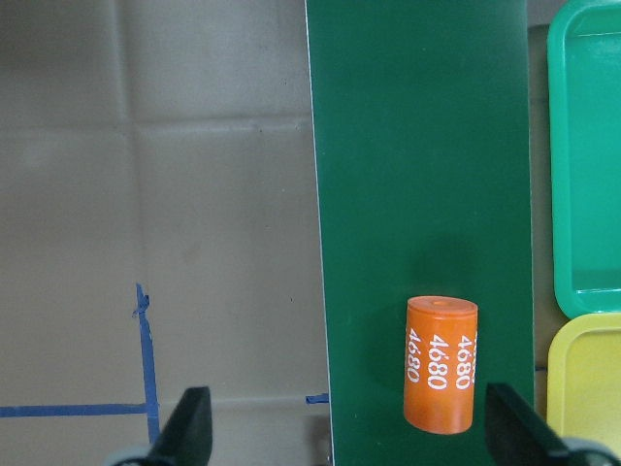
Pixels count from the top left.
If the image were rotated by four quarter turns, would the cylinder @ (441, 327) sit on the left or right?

right

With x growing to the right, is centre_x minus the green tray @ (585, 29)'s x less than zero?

yes

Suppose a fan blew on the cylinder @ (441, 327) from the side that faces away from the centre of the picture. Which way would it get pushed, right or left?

left

